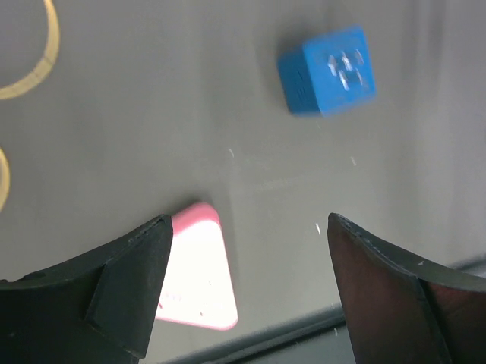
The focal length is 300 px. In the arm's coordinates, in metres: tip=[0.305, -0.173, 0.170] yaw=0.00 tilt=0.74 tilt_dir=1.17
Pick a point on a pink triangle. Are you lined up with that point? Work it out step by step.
Pink triangle: at (196, 277)
Where the gripper would land, going straight down: (197, 173)
Error right in the picture: about -0.010 m
Error up in the picture: about -0.091 m
Picture right, in the arm's axes = (cos(yaw), sin(yaw)) = (cos(0.00), sin(0.00)) = (1.000, 0.000)
Picture up, in the arm's axes = (-sin(yaw), cos(yaw)) = (0.000, 1.000)
Move = error right * picture right + error up * picture up = -0.010 * (1.000, 0.000) + (-0.091) * (0.000, 1.000) = (-0.010, -0.091) m
Target = tip + move = (0.305, -0.173) + (-0.010, -0.091) = (0.295, -0.264) m
Distance to move = sqrt((-0.010)^2 + (-0.091)^2) = 0.092 m
Lined up (within 0.02 m)? 0.092 >= 0.02, so no
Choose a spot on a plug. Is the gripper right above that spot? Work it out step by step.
Plug: at (328, 72)
Where the gripper would land, going straight down: (197, 173)
Error right in the picture: about 0.101 m
Error up in the picture: about 0.089 m
Picture right, in the arm's axes = (cos(yaw), sin(yaw)) = (cos(0.00), sin(0.00)) = (1.000, 0.000)
Picture up, in the arm's axes = (-sin(yaw), cos(yaw)) = (0.000, 1.000)
Move = error right * picture right + error up * picture up = 0.101 * (1.000, 0.000) + 0.089 * (0.000, 1.000) = (0.101, 0.089) m
Target = tip + move = (0.305, -0.173) + (0.101, 0.089) = (0.406, -0.084) m
Distance to move = sqrt(0.101^2 + 0.089^2) = 0.135 m
Lined up (within 0.02 m)? 0.135 >= 0.02, so no
